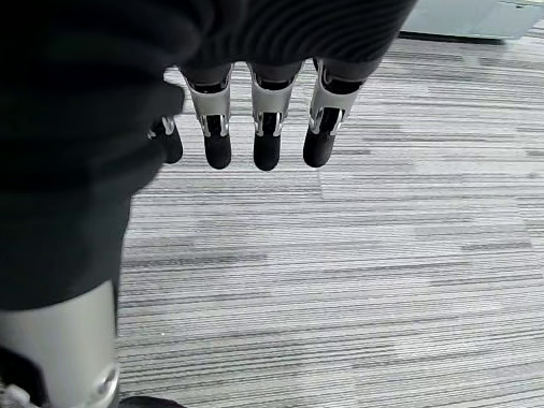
Of the pair the spot at pixel (166, 323) and the spot at pixel (424, 175), the one farther out is the spot at pixel (424, 175).
The distance from the spot at pixel (463, 340) to the spot at pixel (166, 323) is 540 mm.
Measured point to point, the spot at pixel (424, 175) and the spot at pixel (418, 103) are 194 mm apart.
